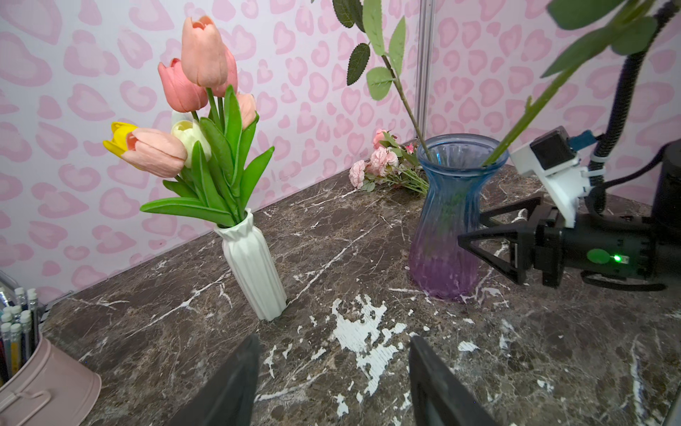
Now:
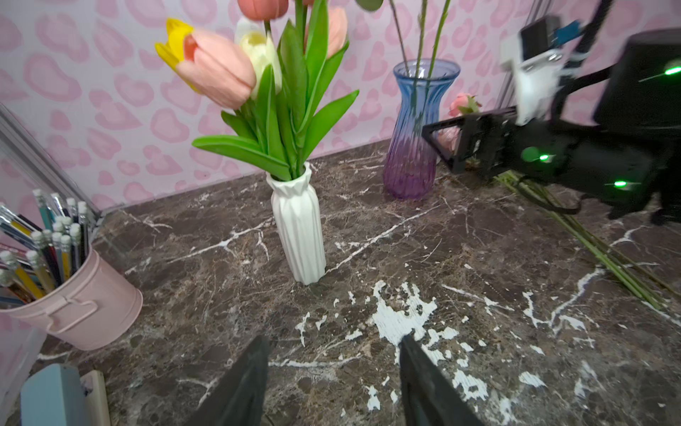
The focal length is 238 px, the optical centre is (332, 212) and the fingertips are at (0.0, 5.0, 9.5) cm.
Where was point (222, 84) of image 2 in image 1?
[158, 161]
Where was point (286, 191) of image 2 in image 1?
[232, 235]
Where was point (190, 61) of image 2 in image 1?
[133, 150]
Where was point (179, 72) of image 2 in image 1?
[125, 159]
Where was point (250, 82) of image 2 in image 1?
[182, 156]
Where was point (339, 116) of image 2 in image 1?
[264, 167]
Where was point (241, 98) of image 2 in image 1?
[175, 168]
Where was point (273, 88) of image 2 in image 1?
[204, 157]
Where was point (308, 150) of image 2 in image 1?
[244, 197]
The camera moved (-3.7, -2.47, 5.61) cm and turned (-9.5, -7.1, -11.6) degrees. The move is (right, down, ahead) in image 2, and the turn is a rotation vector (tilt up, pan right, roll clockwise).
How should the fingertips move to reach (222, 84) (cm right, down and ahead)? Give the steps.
In image 1: (158, 161)
Lens distortion: small
Without the rotation = (158, 161) rotated by (9.5, 7.1, 11.6) degrees = (208, 92)
Shift in x = 208 - 222 = -14 px
Pixels from centre = 208 - 332 = -124 px
Depth = (focal length × move right - pixels from centre × move ahead) / shift = (238 × (-3.7) - (-124) × 5.61) / (-14) = (-880.6 - (-695.64)) / (-14) = -184.96 / (-14) = 13.2 cm
Right of the camera ≈ -6.1 cm
Down from the camera ≈ -6.6 cm
From the fingertips = (right, down, depth) - fingertips = (-6.1, -6.6, 13.2) - (0.0, 5.0, 9.5) = (-6.1, -11.6, 3.7) cm
Is that point where the fingertips would close? no
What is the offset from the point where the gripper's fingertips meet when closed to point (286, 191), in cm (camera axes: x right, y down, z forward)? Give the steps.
In image 1: (232, 235)
Lens distortion: small
Without the rotation = (232, 235) rotated by (9.5, 7.1, 11.6) degrees = (266, 179)
Shift in x = 266 - 286 = -20 px
Pixels from centre = 266 - 332 = -66 px
Depth = (focal length × move right - pixels from centre × move ahead) / shift = (238 × (-3.7) - (-66) × 5.61) / (-20) = (-880.6 - (-370.26)) / (-20) = -510.34 / (-20) = 25.5 cm
Right of the camera ≈ -5.0 cm
Down from the camera ≈ -2.1 cm
From the fingertips = (right, down, depth) - fingertips = (-5.0, -2.1, 25.5) - (0.0, 5.0, 9.5) = (-5.0, -7.1, 16.0) cm
Is that point where the fingertips would close? no
